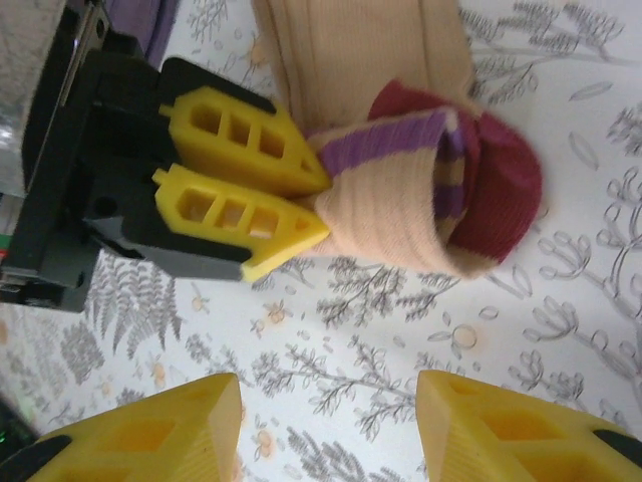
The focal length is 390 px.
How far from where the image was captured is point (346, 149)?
0.137 metres

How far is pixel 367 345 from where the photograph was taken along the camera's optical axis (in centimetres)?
17.6

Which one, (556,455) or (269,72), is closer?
(556,455)

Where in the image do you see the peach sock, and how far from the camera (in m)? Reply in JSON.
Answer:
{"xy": [391, 220], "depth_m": 0.122}

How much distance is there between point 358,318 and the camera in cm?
17.8

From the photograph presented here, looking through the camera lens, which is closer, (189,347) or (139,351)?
(189,347)

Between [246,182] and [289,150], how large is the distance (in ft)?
0.067

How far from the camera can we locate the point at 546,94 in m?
0.132

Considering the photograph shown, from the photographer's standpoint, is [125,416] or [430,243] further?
[430,243]

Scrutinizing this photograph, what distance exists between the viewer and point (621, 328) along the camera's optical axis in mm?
124

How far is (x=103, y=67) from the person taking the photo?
0.382ft

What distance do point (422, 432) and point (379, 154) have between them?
0.262 feet

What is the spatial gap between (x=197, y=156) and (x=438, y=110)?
0.080 metres

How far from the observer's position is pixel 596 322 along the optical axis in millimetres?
128

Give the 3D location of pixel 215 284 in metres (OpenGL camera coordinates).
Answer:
(-0.064, -0.026, -0.231)

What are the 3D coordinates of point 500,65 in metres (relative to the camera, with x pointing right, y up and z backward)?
(0.063, 0.063, -0.140)

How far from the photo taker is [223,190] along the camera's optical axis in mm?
123

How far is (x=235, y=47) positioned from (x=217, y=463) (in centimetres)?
20.2

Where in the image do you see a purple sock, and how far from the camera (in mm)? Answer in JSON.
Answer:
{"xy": [151, 19], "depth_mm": 234}
